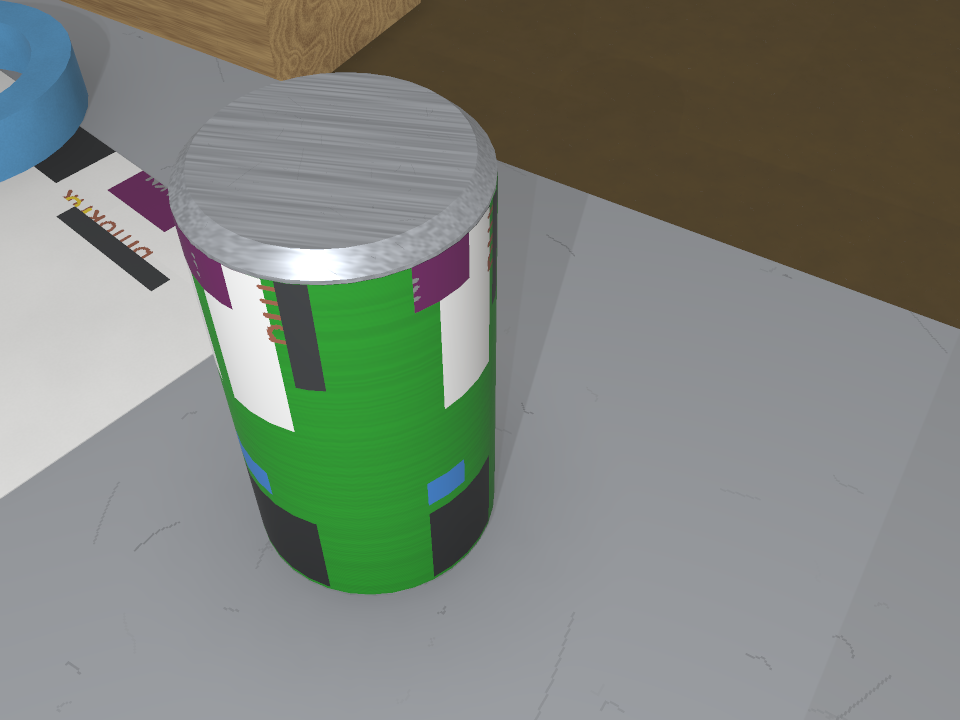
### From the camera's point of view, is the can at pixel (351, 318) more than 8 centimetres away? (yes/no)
yes

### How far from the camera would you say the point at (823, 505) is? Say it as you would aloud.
twenty-nine centimetres

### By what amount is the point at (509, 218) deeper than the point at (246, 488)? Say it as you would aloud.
eight centimetres

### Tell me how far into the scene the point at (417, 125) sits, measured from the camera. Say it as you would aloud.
twenty-one centimetres

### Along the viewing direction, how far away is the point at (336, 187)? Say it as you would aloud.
nineteen centimetres

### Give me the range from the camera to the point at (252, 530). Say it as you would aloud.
twenty-nine centimetres

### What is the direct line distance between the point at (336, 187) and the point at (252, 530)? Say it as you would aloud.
thirteen centimetres

